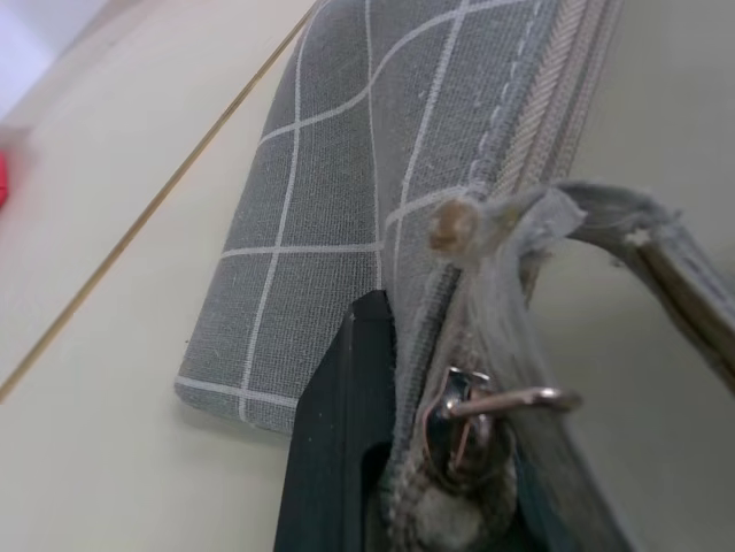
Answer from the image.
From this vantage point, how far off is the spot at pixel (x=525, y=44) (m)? Around 0.074 m.
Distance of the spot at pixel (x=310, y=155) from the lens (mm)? I'd estimate 130 mm.
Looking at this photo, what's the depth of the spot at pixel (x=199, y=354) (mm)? Maybe 116 mm.
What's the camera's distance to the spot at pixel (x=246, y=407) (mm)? Somewhere near 102 mm.
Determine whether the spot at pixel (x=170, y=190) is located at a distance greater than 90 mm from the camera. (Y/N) Y
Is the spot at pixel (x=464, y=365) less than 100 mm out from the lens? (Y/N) Y
